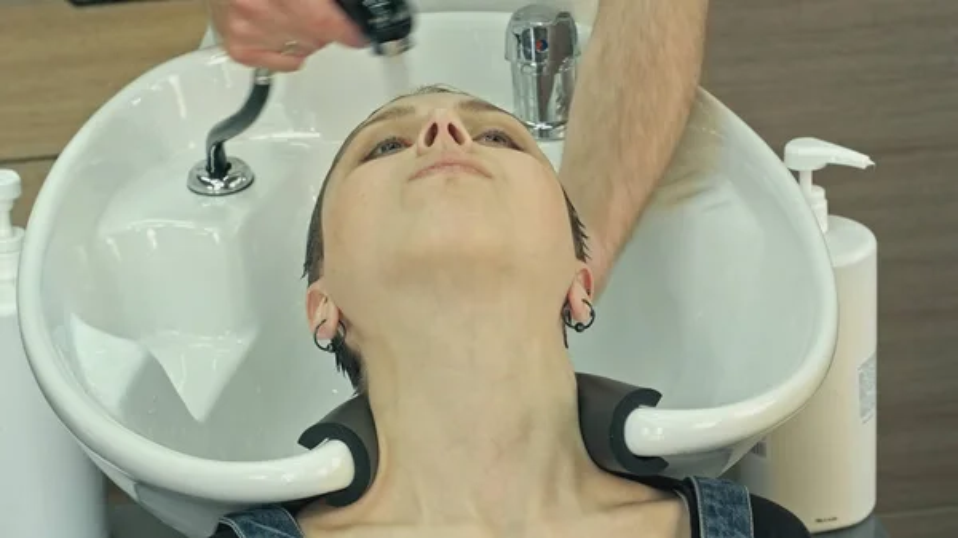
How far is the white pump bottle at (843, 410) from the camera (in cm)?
157.6
